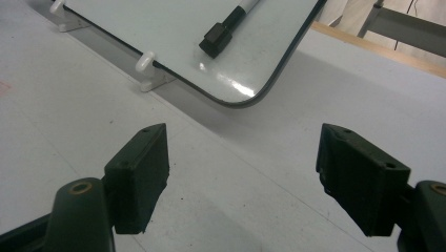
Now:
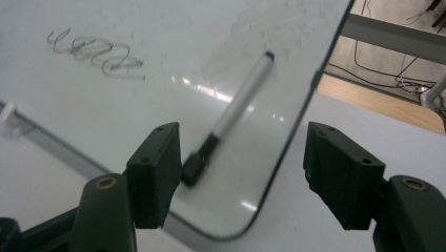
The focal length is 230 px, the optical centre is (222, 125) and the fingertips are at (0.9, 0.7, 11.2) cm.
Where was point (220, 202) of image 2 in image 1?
[237, 72]
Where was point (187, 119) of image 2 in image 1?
out of view
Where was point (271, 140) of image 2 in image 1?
[293, 18]
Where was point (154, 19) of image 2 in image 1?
out of view
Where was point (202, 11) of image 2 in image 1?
out of view
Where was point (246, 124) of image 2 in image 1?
[271, 2]
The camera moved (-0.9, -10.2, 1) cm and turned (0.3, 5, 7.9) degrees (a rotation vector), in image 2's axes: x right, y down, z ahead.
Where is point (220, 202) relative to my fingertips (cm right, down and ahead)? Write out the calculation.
Match in image 1: (237, 72)
Lens distortion: small
Corrected for the turn = (237, 72) rotated by (-0.3, -5, -7.9) degrees = (210, 73)
Disparity in y = 73 - 202 = -129 px
Pixels from centre = 73 - 125 = -52 px
Depth = (focal length × move down - pixels from centre × move ahead) / disparity = (230 × (-10.2) - (-52) × 1) / (-129) = (-2346 - (-52)) / (-129) = -2294 / (-129) = 17.8 cm
Right of the camera = (x - centre x) × depth / focal length = (220 - 222) × 17.8 / 230 = -0.2 cm
Down from the camera = (y - centre y) × depth / focal length = (202 - 125) × 17.8 / 230 = 6.0 cm
Offset = (right, down, depth) - fingertips = (-0.2, 6.0, 17.8) - (0.9, 0.7, 11.2) = (-1.1, 5.3, 6.6) cm
Between the fingers? no
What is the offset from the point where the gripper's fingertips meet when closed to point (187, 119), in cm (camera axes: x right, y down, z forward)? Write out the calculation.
Match in image 1: out of view, so can't triangulate
Estimated depth ≈ 19.2 cm
Right of the camera = (x - centre x) × depth / focal length = (187 - 222) × 19.2 / 230 = -2.9 cm
Down from the camera = (y - centre y) × depth / focal length = (119 - 125) × 19.2 / 230 = -0.5 cm
Offset = (right, down, depth) - fingertips = (-2.9, -0.5, 19.2) - (0.9, 0.7, 11.2) = (-3.8, -1.2, 8.0) cm
Between the fingers? no
